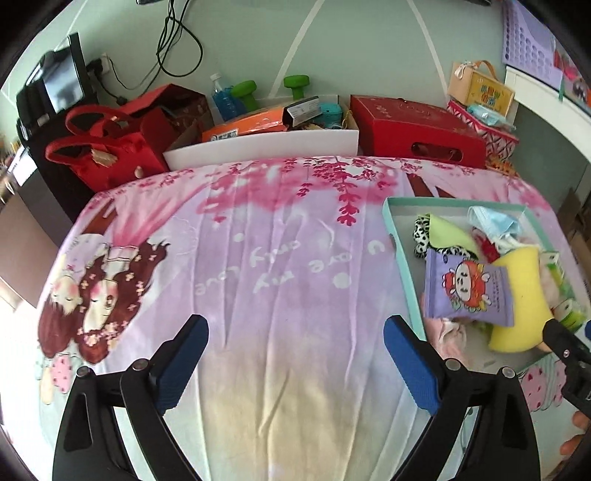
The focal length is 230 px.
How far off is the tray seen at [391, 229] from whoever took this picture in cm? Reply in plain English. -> It's roughly 24.3 centimeters from the lens.
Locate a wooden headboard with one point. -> This photo doesn't show any wooden headboard.
